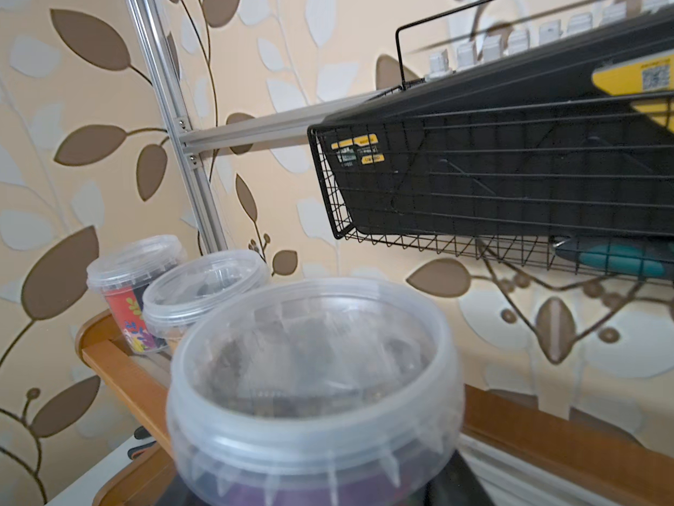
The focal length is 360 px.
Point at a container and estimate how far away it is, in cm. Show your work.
Location: (197, 285)
Endpoints: (147, 328), (252, 251)
Size in pixels = sqrt((252 - 147)^2 + (328 - 251)^2) = 130 px
True size: about 7.0 cm
Depth = focal length * true size / size in pixels = 360 * 7.0 / 130 = 19.4 cm
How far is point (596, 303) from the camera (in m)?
0.346
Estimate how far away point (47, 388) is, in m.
0.570
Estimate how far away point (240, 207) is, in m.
0.668
